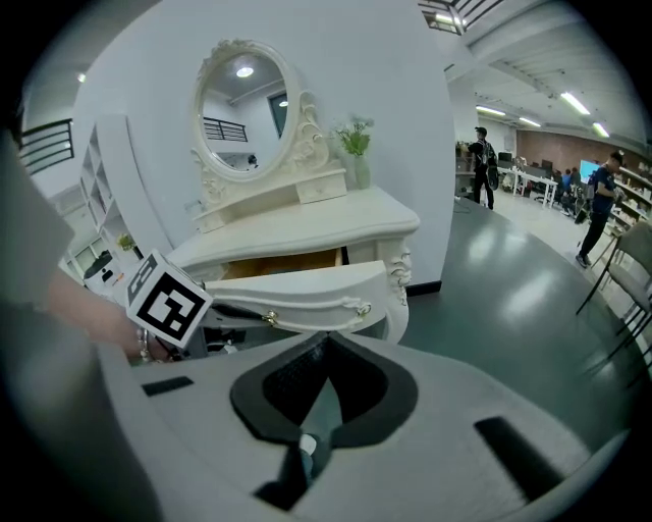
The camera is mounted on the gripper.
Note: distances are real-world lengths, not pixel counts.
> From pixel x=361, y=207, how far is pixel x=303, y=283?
About 24.4 cm.
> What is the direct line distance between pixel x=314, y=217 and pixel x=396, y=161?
About 46.9 cm.
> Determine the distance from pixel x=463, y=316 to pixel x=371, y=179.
About 93.9 cm.
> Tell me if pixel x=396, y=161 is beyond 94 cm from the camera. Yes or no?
No.
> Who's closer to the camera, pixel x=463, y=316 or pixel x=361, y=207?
Pixel x=361, y=207.
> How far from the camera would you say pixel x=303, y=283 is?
About 22.7 cm.
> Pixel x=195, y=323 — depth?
About 11.8 cm.
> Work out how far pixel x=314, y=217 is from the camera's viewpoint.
About 37.8 cm.
